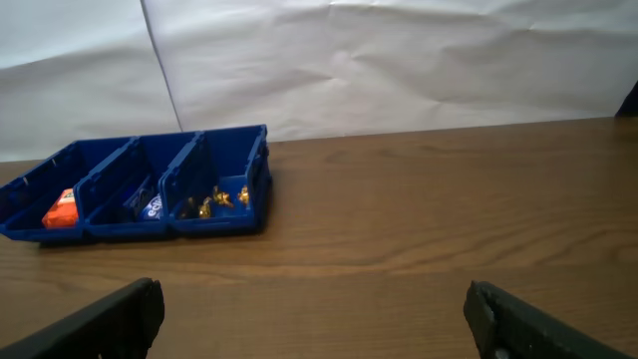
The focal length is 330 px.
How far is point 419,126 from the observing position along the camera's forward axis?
1.974ft

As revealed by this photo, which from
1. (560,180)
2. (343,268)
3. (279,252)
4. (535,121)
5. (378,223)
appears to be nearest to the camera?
(343,268)

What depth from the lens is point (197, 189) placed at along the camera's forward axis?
16.96 inches

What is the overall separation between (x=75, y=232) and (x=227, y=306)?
0.718ft

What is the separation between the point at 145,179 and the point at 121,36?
0.25 m

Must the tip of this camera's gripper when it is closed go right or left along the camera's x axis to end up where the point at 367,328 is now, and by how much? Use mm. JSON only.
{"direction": "right", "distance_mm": 41}

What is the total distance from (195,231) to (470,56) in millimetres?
501

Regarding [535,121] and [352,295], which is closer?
[352,295]

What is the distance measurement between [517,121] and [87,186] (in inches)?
26.82

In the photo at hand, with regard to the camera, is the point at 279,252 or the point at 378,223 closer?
the point at 279,252

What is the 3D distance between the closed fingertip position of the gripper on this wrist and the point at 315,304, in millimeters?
210

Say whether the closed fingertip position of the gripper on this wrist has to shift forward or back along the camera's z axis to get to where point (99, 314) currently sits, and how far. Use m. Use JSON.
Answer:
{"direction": "back", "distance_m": 0.029}

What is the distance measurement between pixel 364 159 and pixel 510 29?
0.31 metres

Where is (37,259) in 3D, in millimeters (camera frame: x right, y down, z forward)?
(-334, 92, 387)

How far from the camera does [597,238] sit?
13.06 inches

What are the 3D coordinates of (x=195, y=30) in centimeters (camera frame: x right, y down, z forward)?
(-19.5, -24.5, 52.2)

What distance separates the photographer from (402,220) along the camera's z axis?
38.6 cm

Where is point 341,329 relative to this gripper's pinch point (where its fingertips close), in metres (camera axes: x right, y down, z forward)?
(0.020, 0.091, 0.170)

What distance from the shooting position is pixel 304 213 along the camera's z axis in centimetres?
41.6

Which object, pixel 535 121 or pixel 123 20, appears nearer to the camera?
pixel 123 20

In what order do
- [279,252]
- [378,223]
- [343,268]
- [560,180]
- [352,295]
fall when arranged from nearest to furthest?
[352,295] < [343,268] < [279,252] < [378,223] < [560,180]

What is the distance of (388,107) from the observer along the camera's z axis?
0.58m

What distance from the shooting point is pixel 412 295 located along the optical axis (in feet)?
0.96

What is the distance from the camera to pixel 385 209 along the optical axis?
0.41 m

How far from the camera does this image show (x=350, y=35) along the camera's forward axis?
523 mm

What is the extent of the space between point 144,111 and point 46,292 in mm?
354

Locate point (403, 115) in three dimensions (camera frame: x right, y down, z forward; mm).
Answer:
(156, -122, 591)
